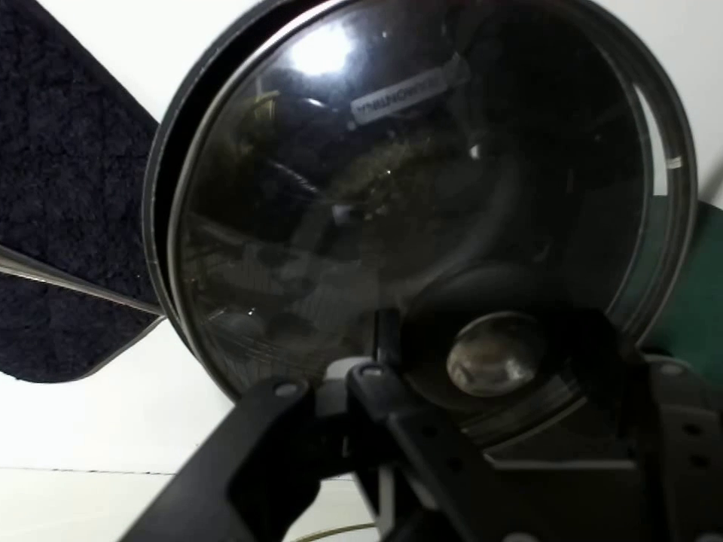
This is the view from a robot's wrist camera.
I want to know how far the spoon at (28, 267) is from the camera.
approximately 29.6 centimetres

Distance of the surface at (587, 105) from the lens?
approximately 18.6 centimetres

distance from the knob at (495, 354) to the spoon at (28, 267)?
approximately 25.2 centimetres

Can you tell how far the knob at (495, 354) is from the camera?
approximately 16.2 centimetres

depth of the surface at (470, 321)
approximately 15.9 centimetres

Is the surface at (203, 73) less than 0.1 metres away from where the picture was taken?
no

